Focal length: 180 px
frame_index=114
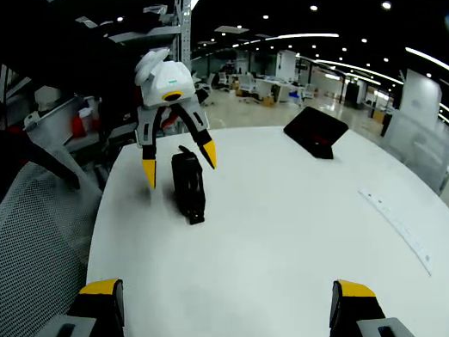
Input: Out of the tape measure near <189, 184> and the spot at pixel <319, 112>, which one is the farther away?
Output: the spot at pixel <319, 112>
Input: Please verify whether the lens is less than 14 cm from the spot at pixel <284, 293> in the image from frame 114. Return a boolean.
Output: false
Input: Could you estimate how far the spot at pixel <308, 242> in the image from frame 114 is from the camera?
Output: 23.8 cm
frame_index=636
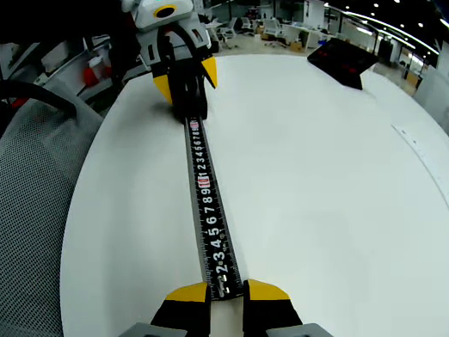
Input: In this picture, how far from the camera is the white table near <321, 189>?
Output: 16.4 cm
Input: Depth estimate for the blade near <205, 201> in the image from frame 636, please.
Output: 15.4 cm
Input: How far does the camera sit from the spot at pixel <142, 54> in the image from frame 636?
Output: 21.6 cm
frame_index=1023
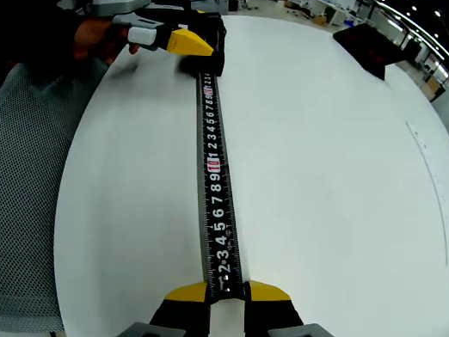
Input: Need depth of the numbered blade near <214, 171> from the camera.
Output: 13.6 cm
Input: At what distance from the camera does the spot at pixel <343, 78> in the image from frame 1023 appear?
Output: 24.8 cm
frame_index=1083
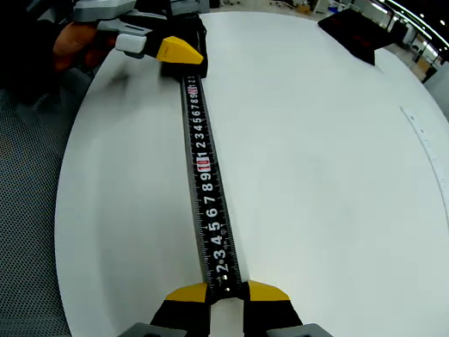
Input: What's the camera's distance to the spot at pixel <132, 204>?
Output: 14.2 cm
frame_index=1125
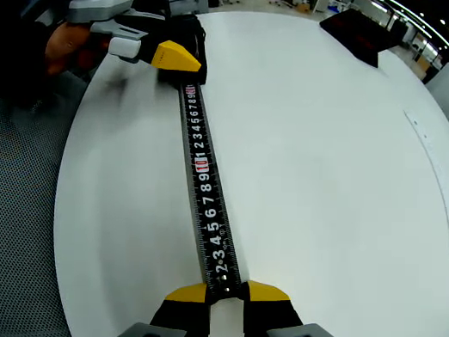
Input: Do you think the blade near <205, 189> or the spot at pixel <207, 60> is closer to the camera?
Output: the blade near <205, 189>
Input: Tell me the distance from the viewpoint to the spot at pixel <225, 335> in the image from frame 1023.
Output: 9.4 cm
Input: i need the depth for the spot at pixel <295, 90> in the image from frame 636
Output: 30.8 cm
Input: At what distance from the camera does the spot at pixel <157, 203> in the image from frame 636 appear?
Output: 16.7 cm
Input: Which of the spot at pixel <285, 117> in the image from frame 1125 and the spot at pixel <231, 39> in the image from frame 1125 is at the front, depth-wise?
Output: the spot at pixel <285, 117> in the image from frame 1125
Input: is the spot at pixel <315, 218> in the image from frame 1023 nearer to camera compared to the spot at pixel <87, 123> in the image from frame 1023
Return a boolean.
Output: true
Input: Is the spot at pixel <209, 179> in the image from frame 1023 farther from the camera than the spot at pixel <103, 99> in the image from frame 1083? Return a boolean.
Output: false
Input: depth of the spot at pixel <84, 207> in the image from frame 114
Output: 28.3 cm
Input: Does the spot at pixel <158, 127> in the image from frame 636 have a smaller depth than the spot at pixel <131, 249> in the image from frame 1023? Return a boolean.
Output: false
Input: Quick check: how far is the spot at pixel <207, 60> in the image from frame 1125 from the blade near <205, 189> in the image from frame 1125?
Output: 20.4 cm
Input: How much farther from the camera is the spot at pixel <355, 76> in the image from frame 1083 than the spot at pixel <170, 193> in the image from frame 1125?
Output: 9.0 cm
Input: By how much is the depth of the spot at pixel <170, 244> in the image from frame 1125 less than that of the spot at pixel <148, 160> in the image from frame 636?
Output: 8.1 cm
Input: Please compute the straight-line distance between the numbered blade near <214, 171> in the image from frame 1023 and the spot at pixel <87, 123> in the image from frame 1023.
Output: 19.8 cm
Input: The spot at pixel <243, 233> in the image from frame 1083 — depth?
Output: 13.0 cm
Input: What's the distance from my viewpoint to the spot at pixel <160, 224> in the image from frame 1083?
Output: 13.4 cm
